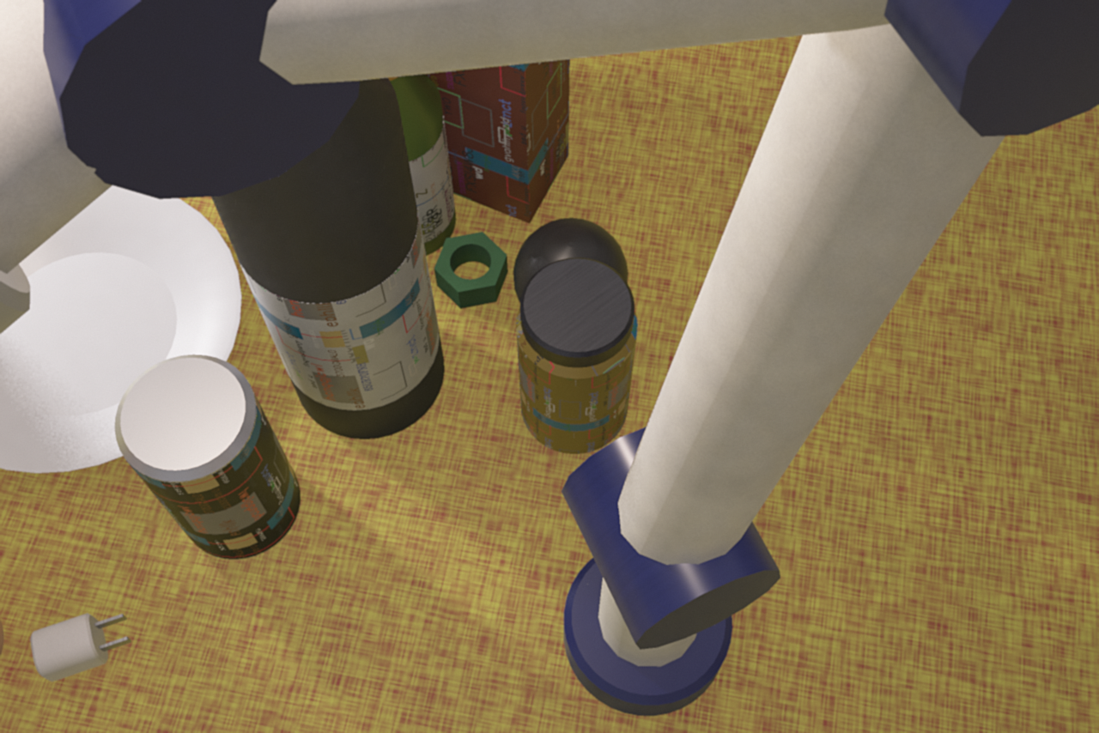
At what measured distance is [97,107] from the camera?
0.814 feet

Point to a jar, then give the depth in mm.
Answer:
[575,354], 586 mm

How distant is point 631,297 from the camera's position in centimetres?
60.0

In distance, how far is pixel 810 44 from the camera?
0.262 metres

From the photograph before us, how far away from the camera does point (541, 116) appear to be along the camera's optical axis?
27.38 inches

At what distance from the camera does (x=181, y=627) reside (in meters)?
0.648

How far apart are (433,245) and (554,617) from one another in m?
0.241

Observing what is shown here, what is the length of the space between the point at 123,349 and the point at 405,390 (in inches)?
7.24

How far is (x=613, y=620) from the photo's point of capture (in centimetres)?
56.5

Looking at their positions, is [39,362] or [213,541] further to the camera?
[39,362]

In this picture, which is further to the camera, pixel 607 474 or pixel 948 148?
pixel 607 474

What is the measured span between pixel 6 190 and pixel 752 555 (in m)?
0.309

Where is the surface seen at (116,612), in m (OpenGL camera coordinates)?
(-0.231, -0.131, -0.652)

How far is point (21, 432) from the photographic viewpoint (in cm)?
68.8

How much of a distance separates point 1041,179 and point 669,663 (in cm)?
40.6

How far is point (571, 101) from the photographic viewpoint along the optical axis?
0.807 metres

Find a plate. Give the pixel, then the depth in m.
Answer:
[108, 324], 0.728 m

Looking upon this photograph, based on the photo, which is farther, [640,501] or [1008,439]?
[1008,439]

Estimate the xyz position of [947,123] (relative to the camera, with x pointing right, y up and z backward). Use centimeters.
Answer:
(8.1, 5.0, -24.9)
